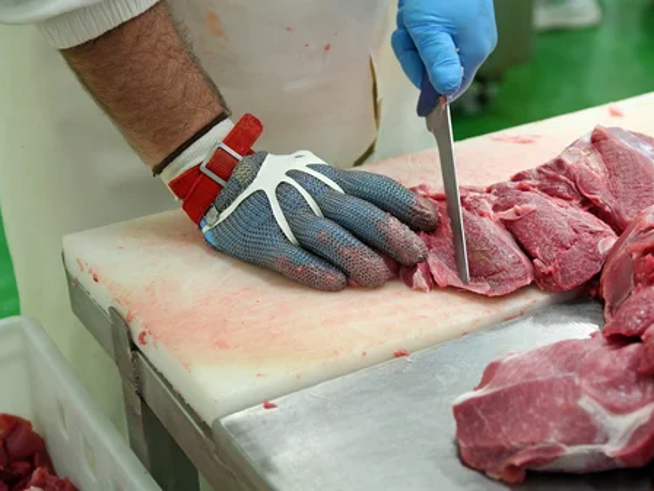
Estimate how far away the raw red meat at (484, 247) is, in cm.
61.7
